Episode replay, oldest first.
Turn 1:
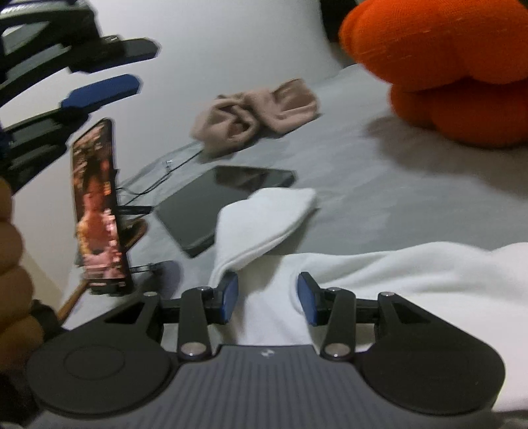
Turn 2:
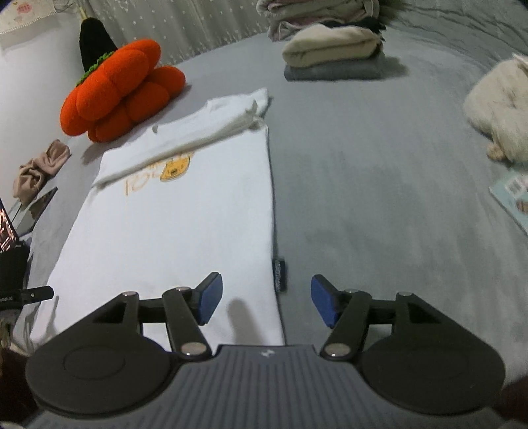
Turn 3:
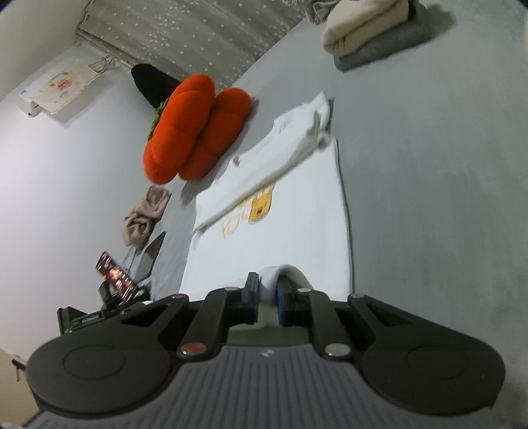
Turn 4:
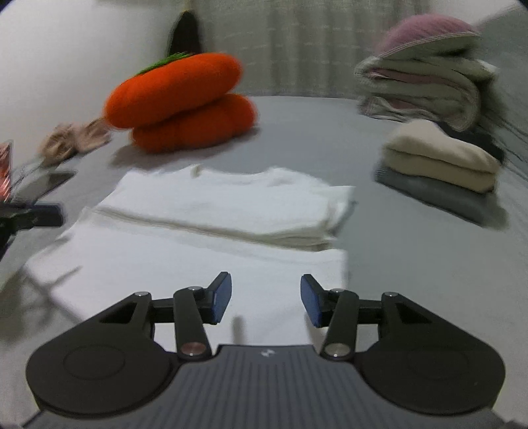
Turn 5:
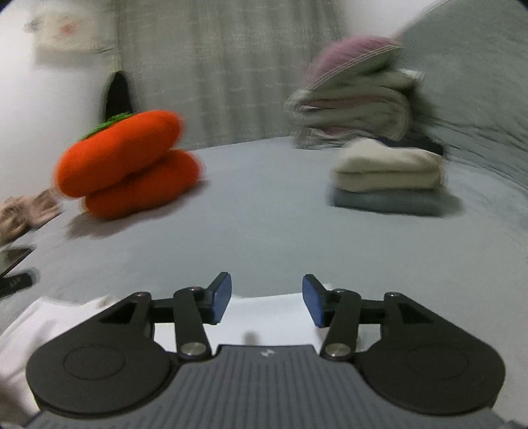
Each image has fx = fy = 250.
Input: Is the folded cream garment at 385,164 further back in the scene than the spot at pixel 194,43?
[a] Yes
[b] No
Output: [b]
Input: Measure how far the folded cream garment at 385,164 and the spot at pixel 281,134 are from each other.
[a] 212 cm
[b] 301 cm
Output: [a]
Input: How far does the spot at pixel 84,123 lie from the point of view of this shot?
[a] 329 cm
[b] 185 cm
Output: [b]
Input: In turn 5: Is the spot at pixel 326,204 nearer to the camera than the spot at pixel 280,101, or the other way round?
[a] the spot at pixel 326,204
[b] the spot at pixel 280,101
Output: [a]
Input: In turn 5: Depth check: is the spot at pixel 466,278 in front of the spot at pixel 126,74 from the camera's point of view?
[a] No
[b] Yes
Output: [b]
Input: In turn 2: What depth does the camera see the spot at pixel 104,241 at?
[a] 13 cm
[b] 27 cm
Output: [b]
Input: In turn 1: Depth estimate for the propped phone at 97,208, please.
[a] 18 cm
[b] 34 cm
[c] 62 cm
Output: [a]
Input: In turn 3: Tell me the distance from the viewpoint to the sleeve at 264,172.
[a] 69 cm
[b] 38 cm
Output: [b]
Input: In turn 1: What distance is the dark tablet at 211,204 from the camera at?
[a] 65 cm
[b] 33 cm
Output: [b]
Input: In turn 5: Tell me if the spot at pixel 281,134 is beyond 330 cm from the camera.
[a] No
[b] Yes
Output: [a]
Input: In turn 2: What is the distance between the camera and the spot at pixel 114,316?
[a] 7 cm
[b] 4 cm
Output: [a]
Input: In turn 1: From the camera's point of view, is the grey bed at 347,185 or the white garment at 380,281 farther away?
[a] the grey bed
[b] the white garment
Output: [a]
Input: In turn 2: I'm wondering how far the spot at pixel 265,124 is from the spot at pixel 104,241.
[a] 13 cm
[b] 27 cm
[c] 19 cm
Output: [b]
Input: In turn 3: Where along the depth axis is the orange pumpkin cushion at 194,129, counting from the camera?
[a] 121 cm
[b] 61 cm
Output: [b]
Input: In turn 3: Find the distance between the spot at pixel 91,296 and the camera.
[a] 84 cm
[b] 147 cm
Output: [b]
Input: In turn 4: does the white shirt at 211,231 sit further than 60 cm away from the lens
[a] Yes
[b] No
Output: [b]
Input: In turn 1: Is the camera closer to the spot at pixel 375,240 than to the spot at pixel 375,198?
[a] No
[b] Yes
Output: [b]
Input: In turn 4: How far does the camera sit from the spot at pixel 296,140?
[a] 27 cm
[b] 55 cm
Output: [b]
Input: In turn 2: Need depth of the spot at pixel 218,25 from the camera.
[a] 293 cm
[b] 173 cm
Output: [b]
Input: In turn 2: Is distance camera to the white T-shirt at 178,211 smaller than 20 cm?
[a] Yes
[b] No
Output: [b]
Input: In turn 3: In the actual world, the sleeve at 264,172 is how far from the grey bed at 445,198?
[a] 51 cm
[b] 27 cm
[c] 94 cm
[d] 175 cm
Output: [b]
